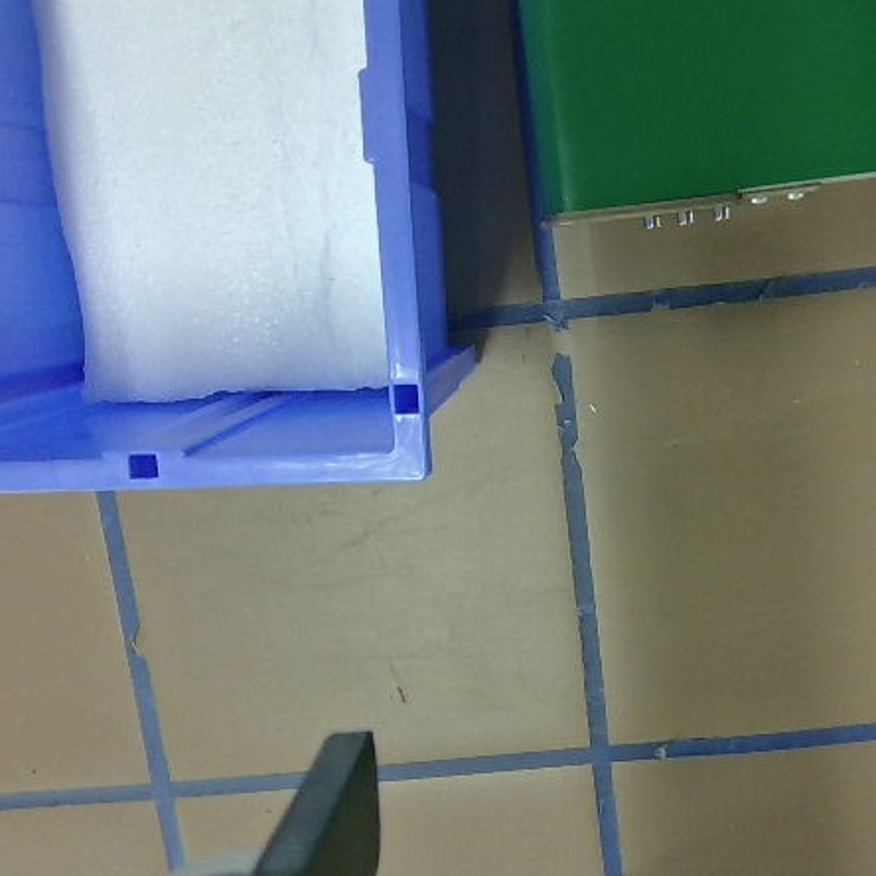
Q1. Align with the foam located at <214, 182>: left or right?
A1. I'd say left.

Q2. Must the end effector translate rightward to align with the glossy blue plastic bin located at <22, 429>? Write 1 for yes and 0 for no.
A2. 0

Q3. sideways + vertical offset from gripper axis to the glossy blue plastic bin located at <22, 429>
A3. You'd move 0.237 meters to the left and 0.031 meters up.

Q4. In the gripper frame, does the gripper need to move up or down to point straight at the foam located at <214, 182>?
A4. In the tool frame, pointing straight at the foam located at <214, 182> requires the gripper to move up.

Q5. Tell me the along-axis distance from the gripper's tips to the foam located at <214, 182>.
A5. Looks like 0.256 meters.

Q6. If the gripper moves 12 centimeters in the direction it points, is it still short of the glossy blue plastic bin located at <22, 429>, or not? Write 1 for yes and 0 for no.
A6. 1

